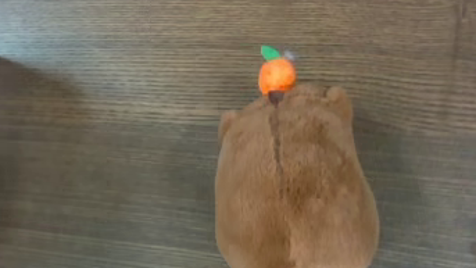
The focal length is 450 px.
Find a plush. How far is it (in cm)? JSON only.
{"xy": [296, 210], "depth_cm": 20.5}
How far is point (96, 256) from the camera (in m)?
0.32
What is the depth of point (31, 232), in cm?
32.5
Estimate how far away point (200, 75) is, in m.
0.31
